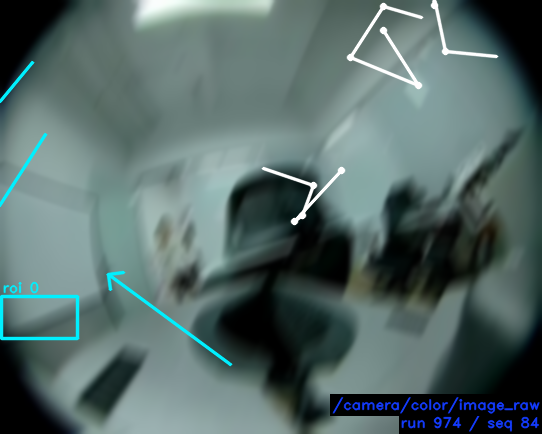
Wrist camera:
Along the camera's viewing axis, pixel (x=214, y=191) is 6.2 feet out.
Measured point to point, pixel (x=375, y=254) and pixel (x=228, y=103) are 12.1 feet apart.
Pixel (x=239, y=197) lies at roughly 1.0 feet from the camera.
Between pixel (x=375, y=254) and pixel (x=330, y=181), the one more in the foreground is pixel (x=375, y=254).
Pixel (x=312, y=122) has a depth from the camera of 7.8 feet.
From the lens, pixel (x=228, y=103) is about 7.0 feet away.
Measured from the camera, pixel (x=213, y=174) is 6.3 feet away.
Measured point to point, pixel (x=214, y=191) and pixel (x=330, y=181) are 7.1 feet apart.
